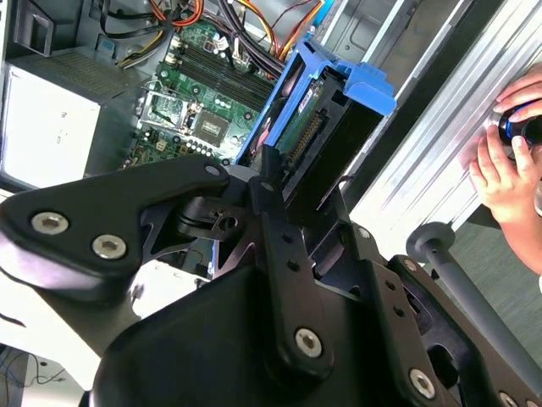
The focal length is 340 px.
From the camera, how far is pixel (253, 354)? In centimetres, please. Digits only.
6.5
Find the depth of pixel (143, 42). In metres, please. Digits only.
0.411
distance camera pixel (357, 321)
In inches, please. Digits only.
3.3
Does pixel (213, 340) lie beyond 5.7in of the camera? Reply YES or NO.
NO
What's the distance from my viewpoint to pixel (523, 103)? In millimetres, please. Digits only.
425
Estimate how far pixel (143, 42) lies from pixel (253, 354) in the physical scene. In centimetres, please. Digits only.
44.1
